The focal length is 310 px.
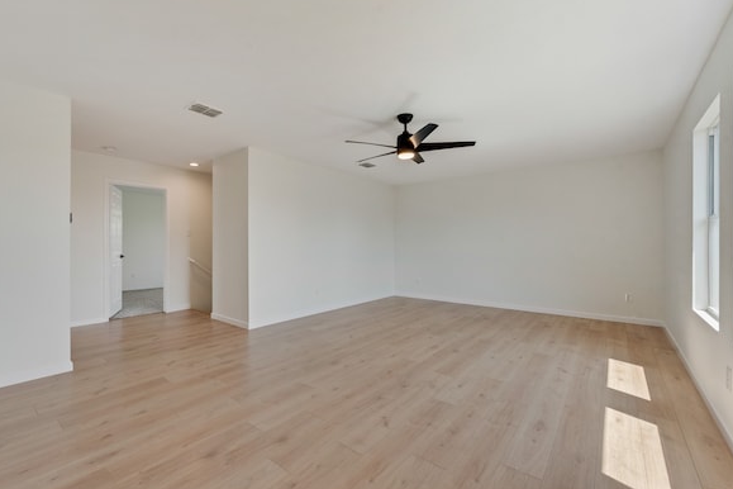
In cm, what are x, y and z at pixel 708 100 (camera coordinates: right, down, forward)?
(268, -113, 256)

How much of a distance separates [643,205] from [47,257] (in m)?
7.64

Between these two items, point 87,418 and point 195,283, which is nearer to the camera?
point 87,418

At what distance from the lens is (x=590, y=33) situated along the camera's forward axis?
2147 mm

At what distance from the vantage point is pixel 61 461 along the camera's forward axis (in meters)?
1.70

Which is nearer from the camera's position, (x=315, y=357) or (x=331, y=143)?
(x=315, y=357)

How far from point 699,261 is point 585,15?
2.59m

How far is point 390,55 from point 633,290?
5.28 meters

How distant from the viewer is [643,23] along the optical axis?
208 centimetres

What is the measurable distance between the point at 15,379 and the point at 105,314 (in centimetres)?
242

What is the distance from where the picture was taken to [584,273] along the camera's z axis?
5.41 metres

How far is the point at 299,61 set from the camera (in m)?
2.36

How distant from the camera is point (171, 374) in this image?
2.91 metres

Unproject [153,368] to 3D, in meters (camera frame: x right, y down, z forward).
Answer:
(-2.19, 1.26, 3.04)

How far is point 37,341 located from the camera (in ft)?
8.89

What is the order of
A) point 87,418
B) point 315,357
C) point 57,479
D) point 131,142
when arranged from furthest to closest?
point 131,142, point 315,357, point 87,418, point 57,479

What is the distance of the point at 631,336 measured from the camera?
435 cm

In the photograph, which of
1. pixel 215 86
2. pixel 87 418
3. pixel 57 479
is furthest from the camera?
pixel 215 86

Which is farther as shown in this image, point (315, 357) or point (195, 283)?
point (195, 283)

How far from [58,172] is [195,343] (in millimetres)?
2324

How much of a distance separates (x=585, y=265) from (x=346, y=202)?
441 cm

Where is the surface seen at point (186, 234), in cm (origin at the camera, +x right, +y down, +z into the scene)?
(-350, -19, 577)

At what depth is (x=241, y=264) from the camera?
456 cm
